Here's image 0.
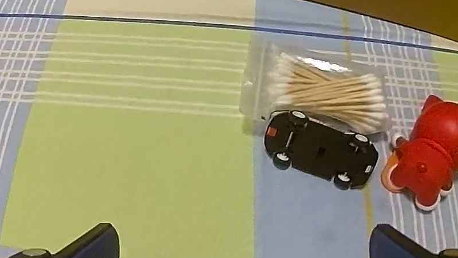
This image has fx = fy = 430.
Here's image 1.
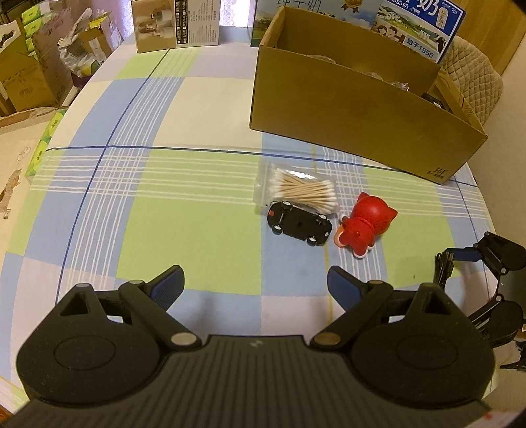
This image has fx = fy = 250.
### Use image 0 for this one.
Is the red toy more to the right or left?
right

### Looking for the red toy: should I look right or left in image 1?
right

